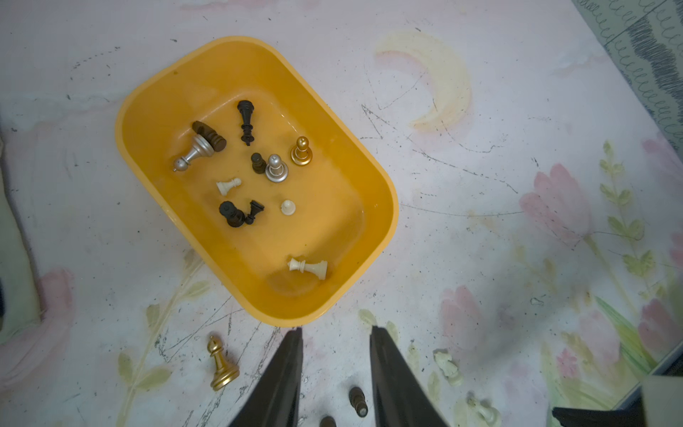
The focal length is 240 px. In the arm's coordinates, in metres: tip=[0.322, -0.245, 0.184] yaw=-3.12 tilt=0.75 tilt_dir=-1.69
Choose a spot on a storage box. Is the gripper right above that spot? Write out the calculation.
Storage box: at (148, 110)
Spot straight below the gripper: (321, 311)
Gap right in the picture: about -0.162 m
Gap up in the picture: about 0.164 m
Picture right, in the arm's axes = (cos(yaw), sin(yaw)) = (cos(-3.12), sin(-3.12)) = (-1.000, -0.022)
Picture up, in the arm's axes = (-sin(yaw), cos(yaw)) = (0.022, -1.000)
Move = gap right * picture right + gap up * picture up = -0.162 * (-1.000, -0.022) + 0.164 * (0.022, -1.000) = (0.166, -0.160) m
New position = tip + move = (0.322, -0.245) + (0.166, -0.160) = (0.488, -0.405) m
Distance to move = sqrt(0.166^2 + (-0.160)^2) = 0.231 m
Lined up (within 0.02 m)? 0.231 >= 0.02, so no
